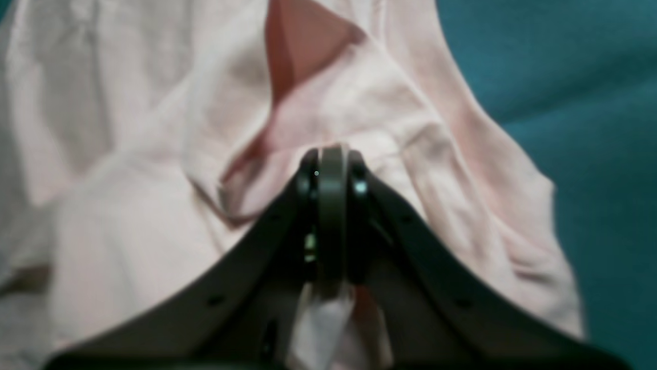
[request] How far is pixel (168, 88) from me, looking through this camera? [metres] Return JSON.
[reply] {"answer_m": 0.192}
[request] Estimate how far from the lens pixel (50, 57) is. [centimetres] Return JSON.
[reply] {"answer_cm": 26.2}
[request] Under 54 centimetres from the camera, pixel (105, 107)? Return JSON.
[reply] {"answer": true}
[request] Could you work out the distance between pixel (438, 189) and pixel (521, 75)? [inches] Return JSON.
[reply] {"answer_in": 2.0}
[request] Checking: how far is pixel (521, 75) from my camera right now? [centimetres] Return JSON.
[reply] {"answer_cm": 11.0}
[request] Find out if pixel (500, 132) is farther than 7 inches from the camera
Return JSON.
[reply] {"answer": false}
